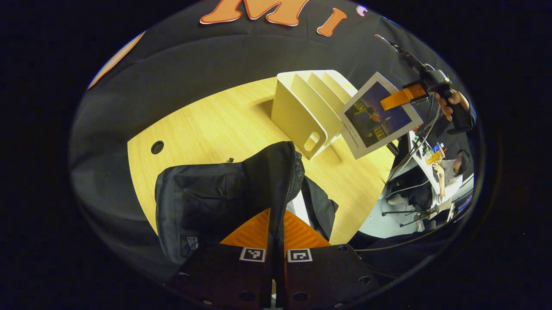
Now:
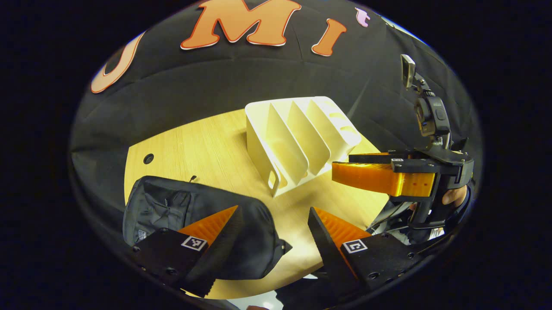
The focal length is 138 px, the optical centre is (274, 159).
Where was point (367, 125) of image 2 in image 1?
hidden
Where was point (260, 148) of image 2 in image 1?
[300, 113]
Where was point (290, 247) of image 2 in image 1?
[337, 205]
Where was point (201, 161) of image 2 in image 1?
[225, 136]
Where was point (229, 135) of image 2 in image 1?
[246, 107]
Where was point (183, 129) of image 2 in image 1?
[191, 108]
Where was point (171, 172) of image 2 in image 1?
[192, 154]
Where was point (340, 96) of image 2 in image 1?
[338, 70]
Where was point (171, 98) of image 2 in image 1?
[180, 74]
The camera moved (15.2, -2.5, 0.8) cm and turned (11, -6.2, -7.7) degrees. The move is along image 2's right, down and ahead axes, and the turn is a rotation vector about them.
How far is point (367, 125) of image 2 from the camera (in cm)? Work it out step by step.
Same point in image 1: hidden, so can't triangulate
Estimated depth ≈ 87.1 cm
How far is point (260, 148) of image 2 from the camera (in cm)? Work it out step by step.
Same point in image 1: (300, 113)
Lens distortion: too large to triangulate
Estimated depth ≈ 33.5 cm
